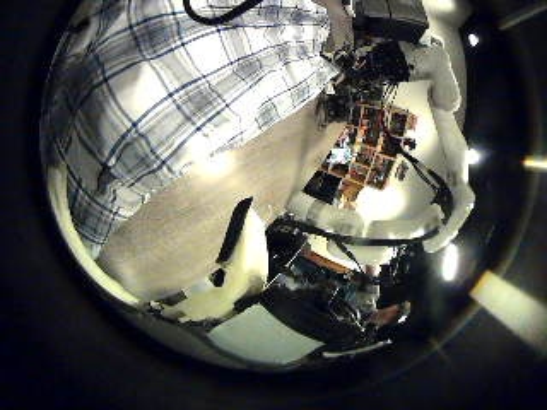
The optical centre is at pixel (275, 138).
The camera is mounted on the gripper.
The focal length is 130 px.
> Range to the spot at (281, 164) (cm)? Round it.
The camera is 26 cm from the spot at (281, 164).
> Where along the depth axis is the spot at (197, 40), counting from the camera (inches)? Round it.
3 in, roughly.
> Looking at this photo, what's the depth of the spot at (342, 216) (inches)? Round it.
Close to 14 in.
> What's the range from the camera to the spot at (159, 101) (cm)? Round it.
It's roughly 7 cm from the lens.
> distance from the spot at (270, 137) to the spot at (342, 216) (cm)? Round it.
About 39 cm, straight-line.
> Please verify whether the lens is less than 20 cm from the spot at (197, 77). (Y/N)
Y.
